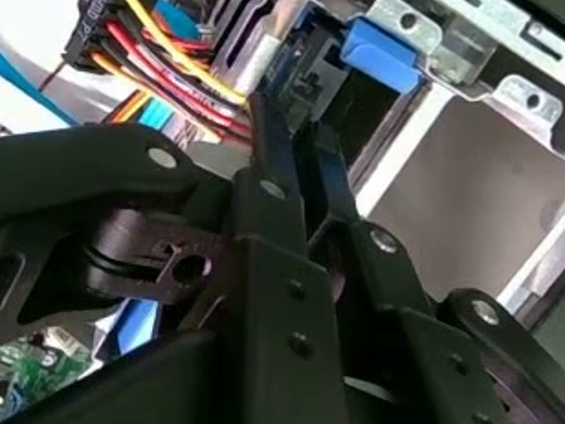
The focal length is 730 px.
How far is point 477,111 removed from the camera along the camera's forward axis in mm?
266

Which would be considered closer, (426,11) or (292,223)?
(292,223)

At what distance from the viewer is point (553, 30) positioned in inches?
5.92

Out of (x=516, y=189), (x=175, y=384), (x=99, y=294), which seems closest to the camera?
(x=175, y=384)

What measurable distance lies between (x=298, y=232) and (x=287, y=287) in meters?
0.018

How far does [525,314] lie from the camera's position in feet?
0.588

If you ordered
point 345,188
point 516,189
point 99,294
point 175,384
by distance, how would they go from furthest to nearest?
point 516,189 > point 345,188 > point 99,294 > point 175,384

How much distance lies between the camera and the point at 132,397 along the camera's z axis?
7.5 centimetres

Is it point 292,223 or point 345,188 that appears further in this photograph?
point 345,188

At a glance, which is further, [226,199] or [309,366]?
[226,199]

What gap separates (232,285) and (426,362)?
2.6 cm

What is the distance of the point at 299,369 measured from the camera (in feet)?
0.265

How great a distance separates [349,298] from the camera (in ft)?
0.381

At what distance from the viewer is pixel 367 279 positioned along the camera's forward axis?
0.372 feet

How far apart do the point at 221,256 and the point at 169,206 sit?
0.011 m

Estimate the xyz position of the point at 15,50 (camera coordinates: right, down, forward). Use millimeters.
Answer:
(-112, -68, 296)

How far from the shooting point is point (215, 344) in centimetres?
8.9

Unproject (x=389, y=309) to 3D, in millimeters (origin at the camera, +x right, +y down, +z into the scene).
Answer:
(15, 14, 106)

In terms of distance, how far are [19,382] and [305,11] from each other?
257mm

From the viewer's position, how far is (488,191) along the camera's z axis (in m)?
0.238

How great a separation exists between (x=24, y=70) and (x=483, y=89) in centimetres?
20.8

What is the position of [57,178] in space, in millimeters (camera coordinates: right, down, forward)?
(-30, -4, 93)
